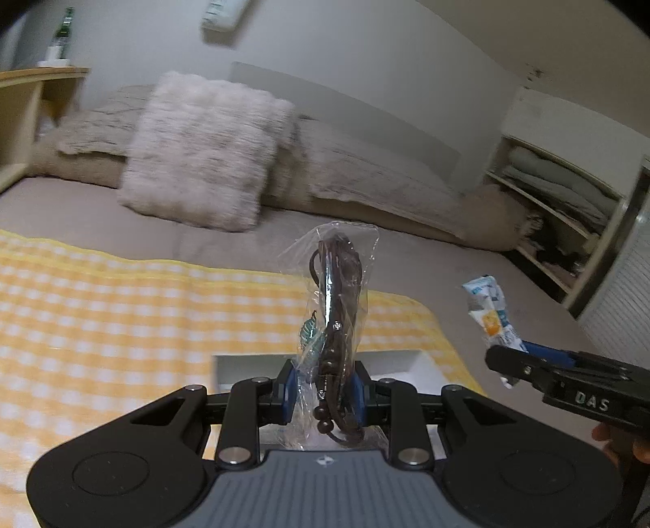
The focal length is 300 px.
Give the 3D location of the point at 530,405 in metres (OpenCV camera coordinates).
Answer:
(0.434, 0.230, 0.500)

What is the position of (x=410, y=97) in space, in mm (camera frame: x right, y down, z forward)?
(376, -873, 1086)

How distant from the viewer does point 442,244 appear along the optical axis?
111.2 centimetres

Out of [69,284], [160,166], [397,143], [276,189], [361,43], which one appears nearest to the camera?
[69,284]

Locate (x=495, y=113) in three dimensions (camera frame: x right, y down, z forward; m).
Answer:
(0.925, -0.987, 1.227)

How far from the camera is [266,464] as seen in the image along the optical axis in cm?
5.8

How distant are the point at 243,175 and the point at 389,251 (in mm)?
466

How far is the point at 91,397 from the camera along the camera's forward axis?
9.80 inches

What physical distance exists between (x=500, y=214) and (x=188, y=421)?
155.7 cm

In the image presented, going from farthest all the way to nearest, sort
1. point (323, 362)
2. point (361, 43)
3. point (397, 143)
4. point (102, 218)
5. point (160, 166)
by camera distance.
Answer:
point (397, 143)
point (361, 43)
point (160, 166)
point (102, 218)
point (323, 362)

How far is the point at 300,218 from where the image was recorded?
84.7 cm

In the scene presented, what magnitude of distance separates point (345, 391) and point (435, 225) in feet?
3.524

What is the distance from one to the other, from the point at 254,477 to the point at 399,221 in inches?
40.92

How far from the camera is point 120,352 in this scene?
31.6 centimetres

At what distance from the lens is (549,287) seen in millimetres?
1145

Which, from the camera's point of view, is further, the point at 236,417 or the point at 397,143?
the point at 397,143

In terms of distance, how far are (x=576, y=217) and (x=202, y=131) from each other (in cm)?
151.7

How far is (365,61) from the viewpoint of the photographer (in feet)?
3.072

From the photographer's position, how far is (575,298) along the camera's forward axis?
1002mm

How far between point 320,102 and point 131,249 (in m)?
0.922

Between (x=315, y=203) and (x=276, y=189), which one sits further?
(x=315, y=203)

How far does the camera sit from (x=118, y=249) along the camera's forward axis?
46.1cm

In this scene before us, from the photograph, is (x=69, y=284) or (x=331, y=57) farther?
(x=331, y=57)
